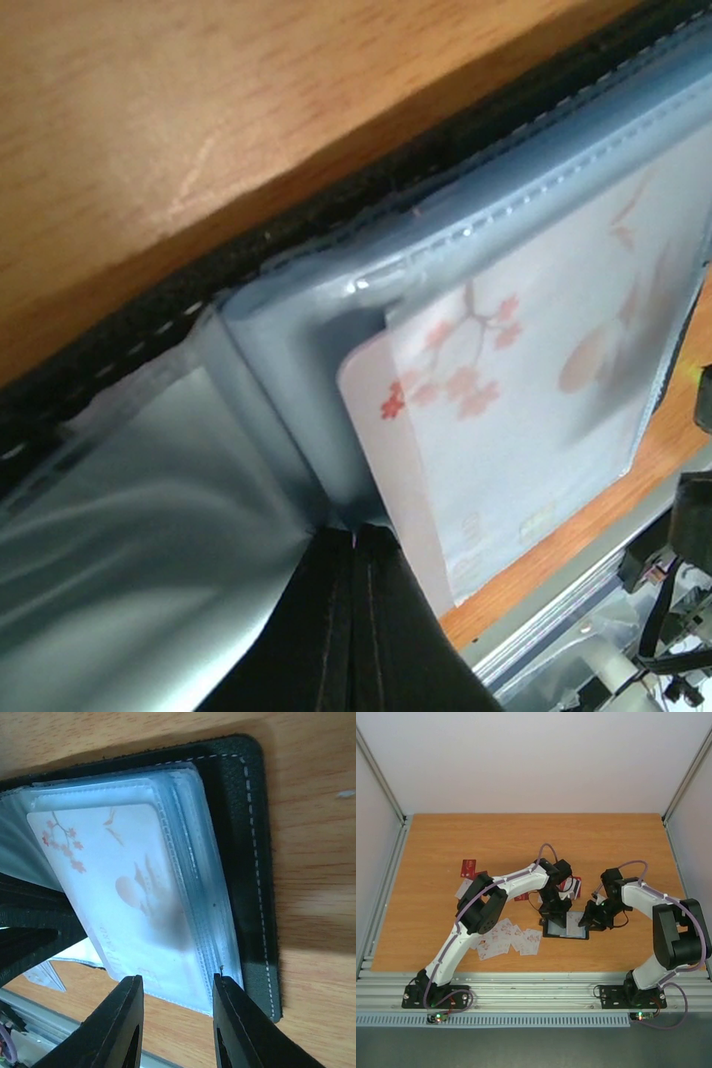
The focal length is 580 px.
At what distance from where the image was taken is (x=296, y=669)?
5.5 centimetres

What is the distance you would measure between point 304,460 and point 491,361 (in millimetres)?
24

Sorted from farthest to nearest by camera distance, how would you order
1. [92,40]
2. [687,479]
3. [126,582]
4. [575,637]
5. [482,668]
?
[575,637]
[482,668]
[687,479]
[126,582]
[92,40]

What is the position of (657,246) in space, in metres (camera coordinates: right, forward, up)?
(0.037, 0.071, 0.013)

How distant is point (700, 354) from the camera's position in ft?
0.516

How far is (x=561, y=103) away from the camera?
59 millimetres

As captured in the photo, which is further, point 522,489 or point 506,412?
point 522,489

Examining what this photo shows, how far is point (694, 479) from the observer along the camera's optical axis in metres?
0.088

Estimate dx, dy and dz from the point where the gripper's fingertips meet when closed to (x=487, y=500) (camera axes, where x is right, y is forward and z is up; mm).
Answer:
(21, -5, 11)

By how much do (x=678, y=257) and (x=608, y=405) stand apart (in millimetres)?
28

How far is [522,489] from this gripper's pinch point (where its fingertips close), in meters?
0.030

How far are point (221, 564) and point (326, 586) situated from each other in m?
0.013

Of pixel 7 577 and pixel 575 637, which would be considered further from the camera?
pixel 575 637

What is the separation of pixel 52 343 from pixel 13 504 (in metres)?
0.014

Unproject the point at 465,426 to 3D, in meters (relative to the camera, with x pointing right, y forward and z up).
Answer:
(0.013, 0.072, -0.009)

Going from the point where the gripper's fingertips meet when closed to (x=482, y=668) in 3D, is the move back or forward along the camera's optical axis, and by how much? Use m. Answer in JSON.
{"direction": "forward", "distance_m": 0.162}

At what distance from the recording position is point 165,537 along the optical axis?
62 mm

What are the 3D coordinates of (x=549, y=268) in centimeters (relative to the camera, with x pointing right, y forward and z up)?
(2.0, 6.1, 0.9)

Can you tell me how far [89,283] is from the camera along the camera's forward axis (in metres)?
0.047

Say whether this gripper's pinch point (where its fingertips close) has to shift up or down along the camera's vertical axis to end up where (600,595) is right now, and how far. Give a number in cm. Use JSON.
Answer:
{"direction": "down", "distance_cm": 9.2}

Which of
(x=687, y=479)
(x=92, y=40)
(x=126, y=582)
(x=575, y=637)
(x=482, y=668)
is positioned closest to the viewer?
(x=92, y=40)

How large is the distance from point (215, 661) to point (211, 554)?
26mm

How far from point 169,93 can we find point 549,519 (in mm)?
106

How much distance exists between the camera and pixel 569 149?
0.055m

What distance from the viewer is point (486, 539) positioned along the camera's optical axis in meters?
0.101

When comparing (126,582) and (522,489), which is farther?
(522,489)

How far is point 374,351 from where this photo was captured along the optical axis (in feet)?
0.179
